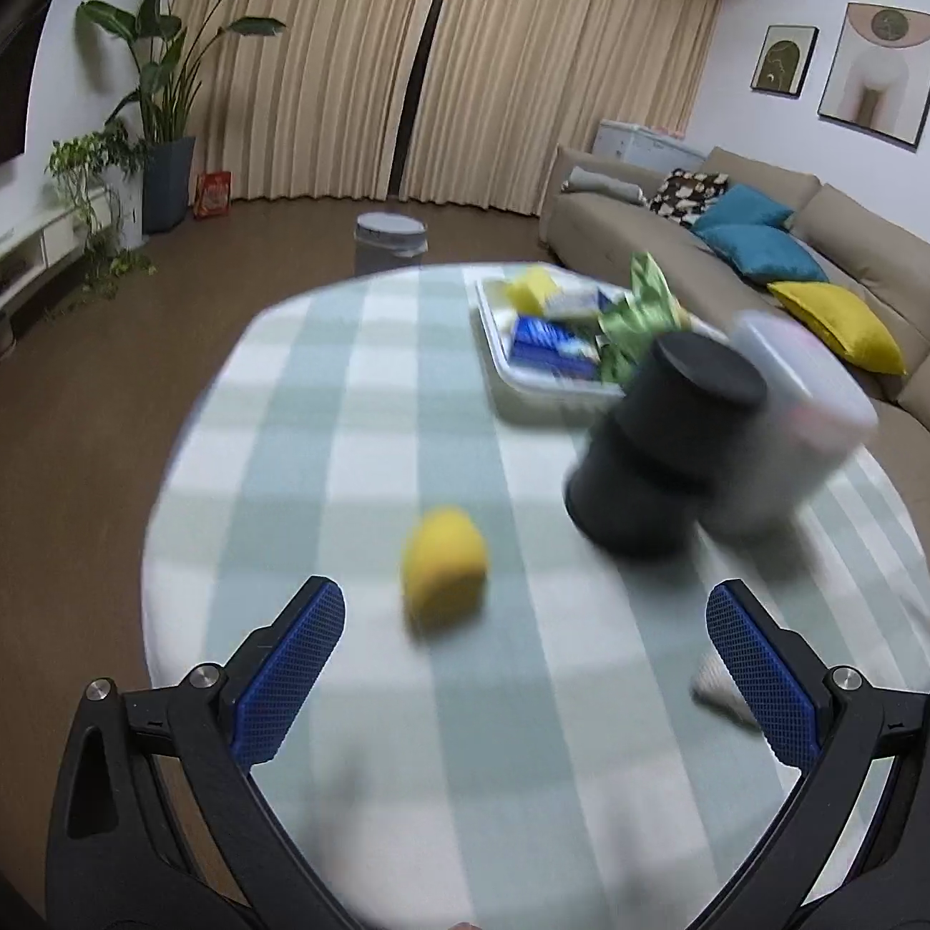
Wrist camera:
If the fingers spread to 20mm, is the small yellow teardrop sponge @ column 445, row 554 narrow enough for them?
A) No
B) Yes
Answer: A) No
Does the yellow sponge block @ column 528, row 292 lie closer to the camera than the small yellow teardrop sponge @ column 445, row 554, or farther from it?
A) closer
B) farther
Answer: B) farther
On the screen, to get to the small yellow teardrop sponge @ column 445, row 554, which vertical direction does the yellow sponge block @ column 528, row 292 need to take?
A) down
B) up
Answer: A) down
